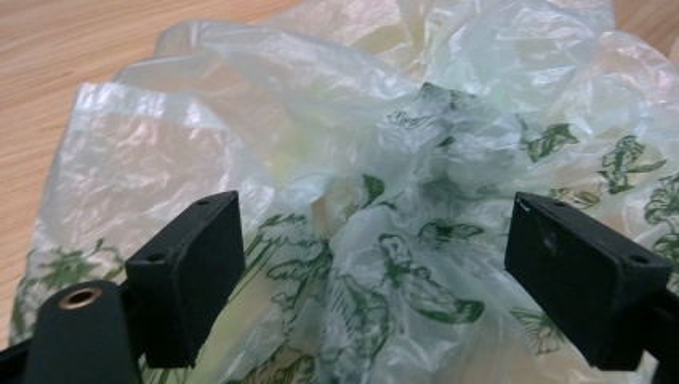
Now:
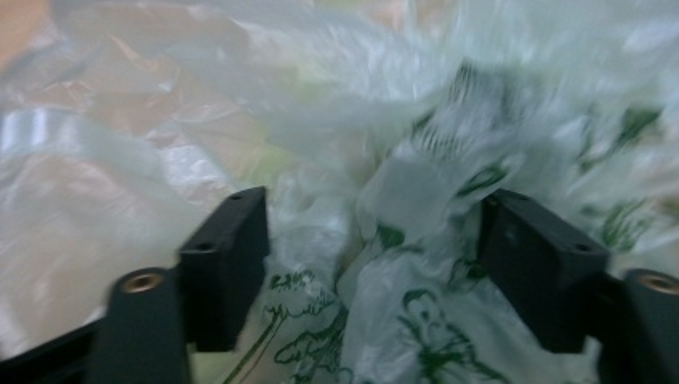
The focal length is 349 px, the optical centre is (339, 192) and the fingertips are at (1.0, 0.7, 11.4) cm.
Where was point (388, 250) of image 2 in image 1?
[371, 202]
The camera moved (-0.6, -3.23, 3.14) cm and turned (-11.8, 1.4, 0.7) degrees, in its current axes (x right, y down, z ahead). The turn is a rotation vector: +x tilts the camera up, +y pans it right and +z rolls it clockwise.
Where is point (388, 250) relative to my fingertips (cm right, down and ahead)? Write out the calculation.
Match in image 1: (371, 202)
Lens distortion: small
With the camera's turn undone = (371, 202) rotated by (11.8, -1.4, -0.7) degrees = (362, 129)
Disparity in y = 129 - 250 = -121 px
Pixels from centre = 129 - 192 = -63 px
Depth = (focal length * move down - pixels from centre * move ahead) / disparity = (349 * (-3.23) - (-63) * 3.14) / (-121) = (-1127.27 - (-197.82)) / (-121) = -929.45 / (-121) = 7.7 cm
Right of the camera = (x - centre x) * depth / focal length = (388 - 339) * 7.7 / 349 = 1.1 cm
Down from the camera = (y - centre y) * depth / focal length = (250 - 192) * 7.7 / 349 = 1.3 cm
From the fingertips = (right, down, depth) - fingertips = (1.1, 1.3, 7.7) - (1.0, 0.7, 11.4) = (0.1, 0.6, -3.7) cm
Would the fingertips close on that exact spot? maybe
